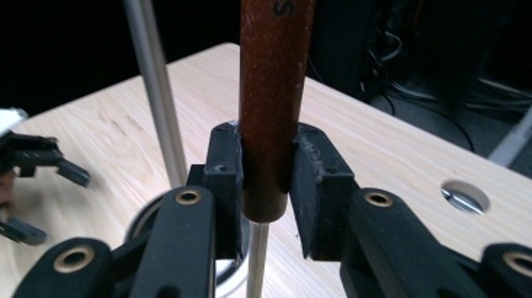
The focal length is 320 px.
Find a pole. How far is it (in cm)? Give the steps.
Location: (151, 73)
Edge pixels: (140, 69), (164, 63)
Span in pixels = sqrt((164 - 140)^2 + (69 - 63)^2) = 25 px
Actual span: about 1.6 cm
Depth = focal length * actual span / span in pixels = 320 * 1.6 / 25 = 20.5 cm
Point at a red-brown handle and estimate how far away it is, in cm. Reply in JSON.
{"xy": [275, 73], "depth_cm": 7.9}
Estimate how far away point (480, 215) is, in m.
0.337
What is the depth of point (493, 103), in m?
1.590
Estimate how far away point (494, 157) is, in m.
1.308
